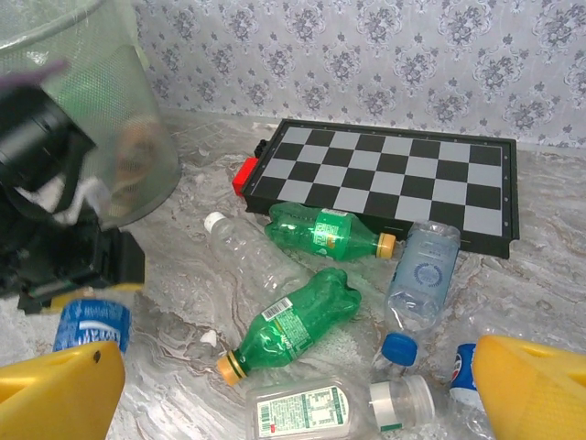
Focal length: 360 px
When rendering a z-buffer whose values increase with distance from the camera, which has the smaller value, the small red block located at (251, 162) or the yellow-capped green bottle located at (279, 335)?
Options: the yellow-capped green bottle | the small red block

the yellow-capped green bottle

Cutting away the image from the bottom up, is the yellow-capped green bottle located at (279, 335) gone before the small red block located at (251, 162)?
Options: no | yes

yes

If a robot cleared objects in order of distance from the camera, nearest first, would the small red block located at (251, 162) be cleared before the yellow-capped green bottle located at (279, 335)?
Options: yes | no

no

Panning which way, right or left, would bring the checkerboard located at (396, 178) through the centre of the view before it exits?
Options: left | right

right

